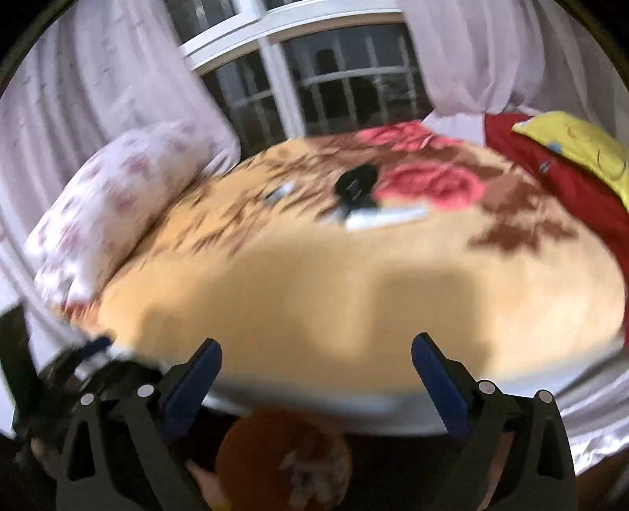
Of the surface at (187, 111) and the surface at (455, 118), the one nearer the lens is the surface at (455, 118).
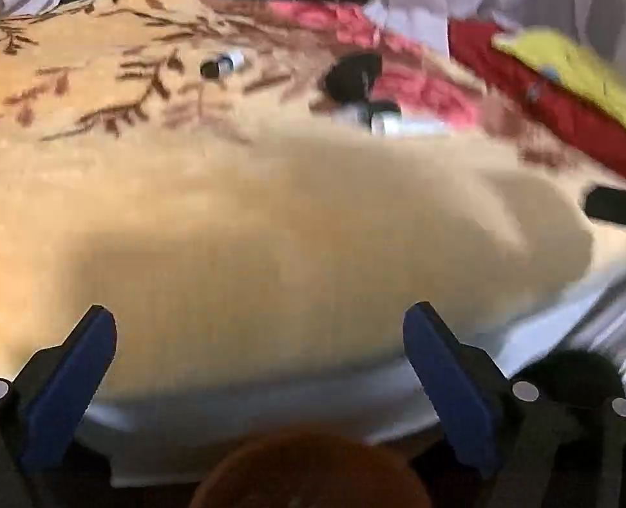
Of the surface at (53, 447) and the surface at (73, 174), the one nearer the lens is the surface at (53, 447).
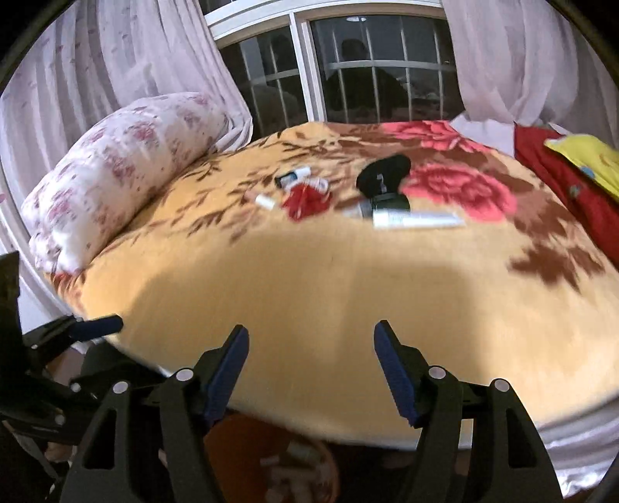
Of the surface at (505, 177) and the surface at (180, 292), the one nearer the lens is the surface at (180, 292).
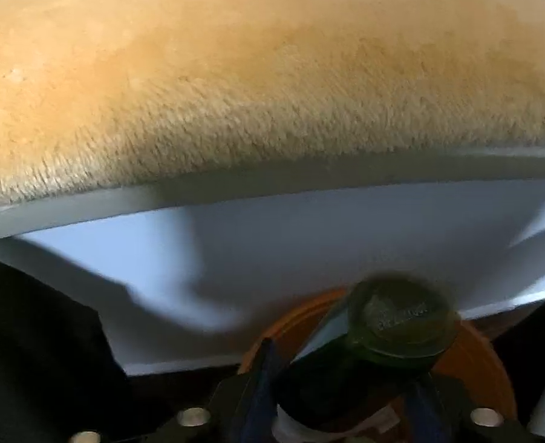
Of the surface at (278, 280) and the surface at (204, 129), the one nearer the lens is the surface at (204, 129).
